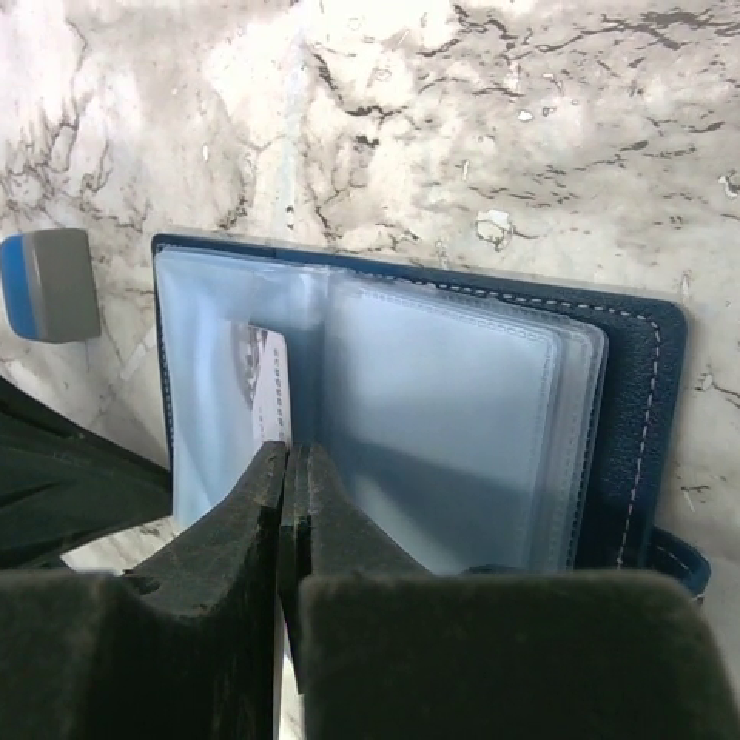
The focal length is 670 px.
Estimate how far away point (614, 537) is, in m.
0.123
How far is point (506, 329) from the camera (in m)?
0.127
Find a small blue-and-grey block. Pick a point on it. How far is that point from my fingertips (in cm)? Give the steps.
Where the fingertips would meet: pixel (293, 457), depth ≈ 14.9 cm
Small blue-and-grey block: pixel (43, 261), depth ≈ 24.9 cm
Forward = object depth − fingertip depth = 24.9 − 14.9 = 10.0 cm
Right of the fingertips ≈ -9.8 cm
Down from the fingertips ≈ -6.1 cm
Total distance = √(forward² + right² + down²) = √(10.0² + (-9.8)² + (-6.1)²) = 15.3 cm
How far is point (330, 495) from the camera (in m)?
0.108
